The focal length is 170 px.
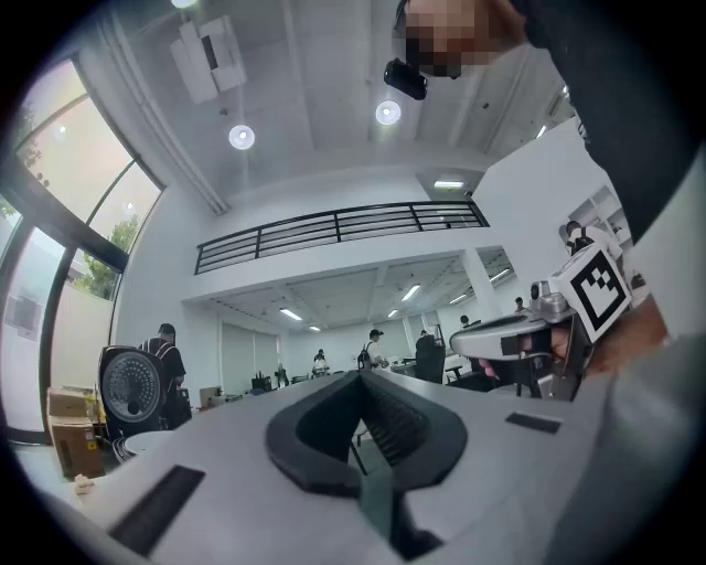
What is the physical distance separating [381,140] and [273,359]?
761.1 centimetres

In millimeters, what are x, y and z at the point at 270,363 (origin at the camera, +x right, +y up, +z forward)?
(-3000, -2701, 5165)

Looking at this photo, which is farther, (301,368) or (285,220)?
(301,368)

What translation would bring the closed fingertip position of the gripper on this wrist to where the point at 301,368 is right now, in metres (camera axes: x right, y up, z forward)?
(-2.238, -3.266, 6.106)

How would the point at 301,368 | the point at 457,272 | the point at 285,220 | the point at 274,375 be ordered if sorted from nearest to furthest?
the point at 285,220 < the point at 457,272 < the point at 274,375 < the point at 301,368

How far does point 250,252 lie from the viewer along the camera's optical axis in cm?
271.0

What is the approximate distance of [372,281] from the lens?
3.484 m

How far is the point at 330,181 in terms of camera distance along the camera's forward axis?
3.393m

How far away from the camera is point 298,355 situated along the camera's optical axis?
250.69 inches

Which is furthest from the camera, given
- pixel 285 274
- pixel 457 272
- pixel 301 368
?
pixel 301 368

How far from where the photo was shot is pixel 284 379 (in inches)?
208.66

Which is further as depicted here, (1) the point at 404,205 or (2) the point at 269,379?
(2) the point at 269,379

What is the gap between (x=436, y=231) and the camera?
8.669 ft

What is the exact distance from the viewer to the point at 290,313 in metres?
3.811

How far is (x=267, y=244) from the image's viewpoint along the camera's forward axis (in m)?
2.821

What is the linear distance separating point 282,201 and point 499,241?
4.540m

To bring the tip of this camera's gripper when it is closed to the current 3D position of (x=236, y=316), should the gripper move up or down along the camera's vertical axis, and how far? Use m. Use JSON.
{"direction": "down", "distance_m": 0.743}

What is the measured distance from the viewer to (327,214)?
9.508 ft

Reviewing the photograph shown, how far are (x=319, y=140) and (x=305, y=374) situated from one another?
25.469 feet

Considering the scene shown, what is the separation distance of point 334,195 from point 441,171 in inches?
118.63

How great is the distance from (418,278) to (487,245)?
1645 millimetres

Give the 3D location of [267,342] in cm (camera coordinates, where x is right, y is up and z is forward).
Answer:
(-312.8, -197.4, 529.9)

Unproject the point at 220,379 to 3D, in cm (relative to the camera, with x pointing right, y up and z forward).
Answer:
(-296.6, -201.4, 274.5)

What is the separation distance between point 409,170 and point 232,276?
4.437m

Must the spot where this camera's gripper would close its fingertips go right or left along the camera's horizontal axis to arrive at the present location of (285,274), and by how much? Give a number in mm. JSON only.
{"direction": "left", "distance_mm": 1083}

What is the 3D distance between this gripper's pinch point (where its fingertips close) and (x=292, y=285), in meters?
3.226
